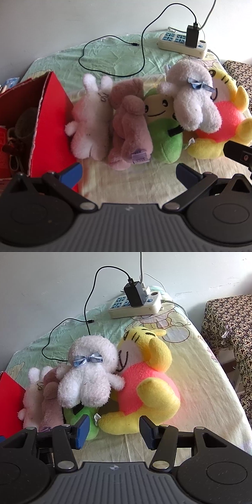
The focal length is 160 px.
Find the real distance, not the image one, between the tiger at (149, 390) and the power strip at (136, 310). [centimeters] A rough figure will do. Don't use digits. thirty-three centimetres
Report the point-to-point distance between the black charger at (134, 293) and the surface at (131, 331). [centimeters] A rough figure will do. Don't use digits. twenty centimetres
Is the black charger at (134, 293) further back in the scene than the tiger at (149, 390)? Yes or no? yes
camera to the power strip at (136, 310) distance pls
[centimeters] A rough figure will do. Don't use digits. forty-three centimetres
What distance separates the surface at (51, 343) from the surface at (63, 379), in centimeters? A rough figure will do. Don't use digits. forty-three centimetres
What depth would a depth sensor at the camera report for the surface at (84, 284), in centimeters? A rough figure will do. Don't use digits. fifty-three centimetres
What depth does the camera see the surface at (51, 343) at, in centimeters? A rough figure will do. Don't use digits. fifty-six centimetres
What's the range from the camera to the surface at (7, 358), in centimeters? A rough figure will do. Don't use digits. seventy-one centimetres
